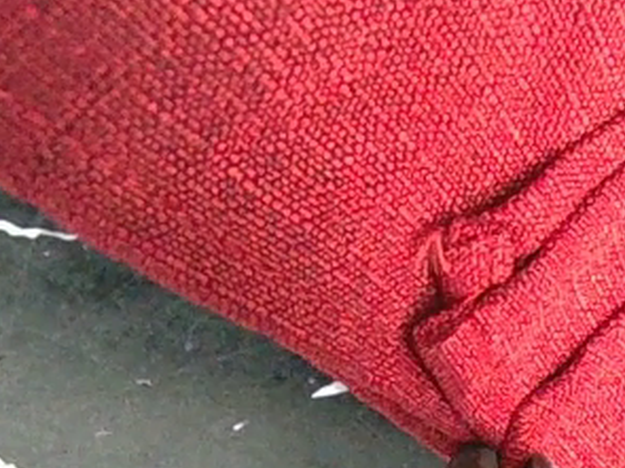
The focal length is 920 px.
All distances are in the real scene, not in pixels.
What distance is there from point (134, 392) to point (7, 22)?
5.1 cm

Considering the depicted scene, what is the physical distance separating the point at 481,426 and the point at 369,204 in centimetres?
4.2

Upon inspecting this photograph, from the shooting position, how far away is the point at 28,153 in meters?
0.09

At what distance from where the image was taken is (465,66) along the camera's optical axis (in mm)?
102

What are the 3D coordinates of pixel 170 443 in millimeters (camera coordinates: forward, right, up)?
(128, -18, -28)

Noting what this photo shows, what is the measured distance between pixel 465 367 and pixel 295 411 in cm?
2.6

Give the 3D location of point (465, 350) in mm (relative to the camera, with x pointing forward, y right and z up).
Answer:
(119, 20, -15)

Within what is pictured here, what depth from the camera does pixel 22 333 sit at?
0.11 meters

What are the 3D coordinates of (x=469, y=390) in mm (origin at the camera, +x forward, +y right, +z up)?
(124, 22, -21)

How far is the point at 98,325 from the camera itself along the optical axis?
114 millimetres

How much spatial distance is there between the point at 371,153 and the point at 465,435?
52 mm

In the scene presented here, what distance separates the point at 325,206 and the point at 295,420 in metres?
0.04

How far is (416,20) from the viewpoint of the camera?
3.82 inches

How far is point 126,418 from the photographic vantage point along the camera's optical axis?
0.404ft

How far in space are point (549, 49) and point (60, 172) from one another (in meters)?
0.05

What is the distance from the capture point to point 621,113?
0.368 ft

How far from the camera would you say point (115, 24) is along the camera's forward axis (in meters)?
0.09

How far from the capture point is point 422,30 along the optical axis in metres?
0.10
